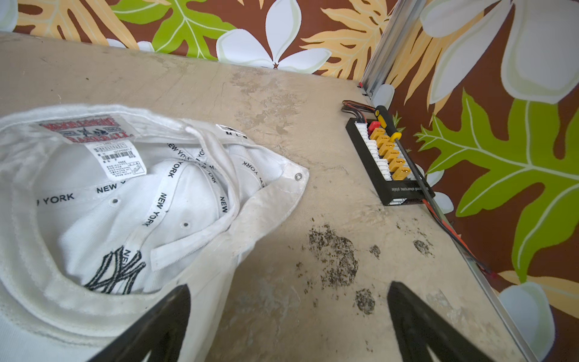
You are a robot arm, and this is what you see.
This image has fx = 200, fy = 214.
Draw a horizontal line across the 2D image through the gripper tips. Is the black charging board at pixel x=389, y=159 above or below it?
above
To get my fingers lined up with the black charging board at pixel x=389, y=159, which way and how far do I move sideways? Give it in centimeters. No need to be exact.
right: 13cm
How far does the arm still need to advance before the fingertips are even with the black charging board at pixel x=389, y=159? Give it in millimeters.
around 196mm
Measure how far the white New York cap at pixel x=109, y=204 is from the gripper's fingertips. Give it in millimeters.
around 168mm
